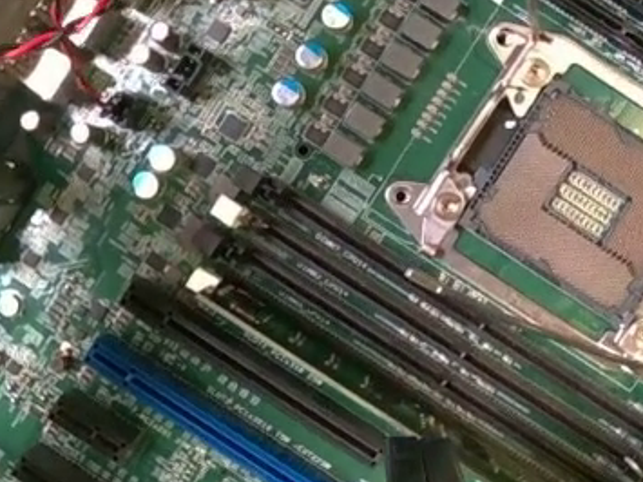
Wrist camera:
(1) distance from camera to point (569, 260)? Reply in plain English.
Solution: It's roughly 20.8 centimeters from the lens.
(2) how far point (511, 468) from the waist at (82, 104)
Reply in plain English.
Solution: I can't tell, because I don't see any waist.
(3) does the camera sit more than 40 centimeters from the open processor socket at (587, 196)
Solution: no
